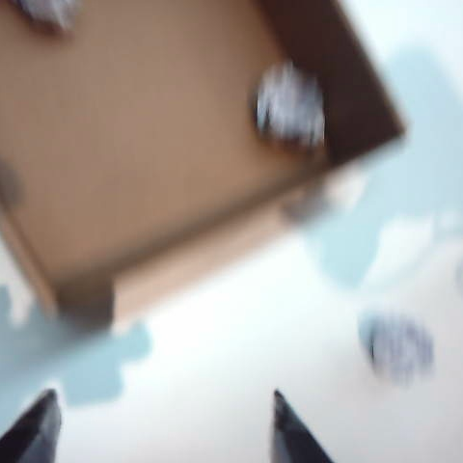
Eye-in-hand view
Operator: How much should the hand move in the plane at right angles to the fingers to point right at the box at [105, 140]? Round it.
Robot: 2 inches left / 0 inches up
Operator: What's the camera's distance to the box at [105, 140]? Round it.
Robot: Approximately 10 inches
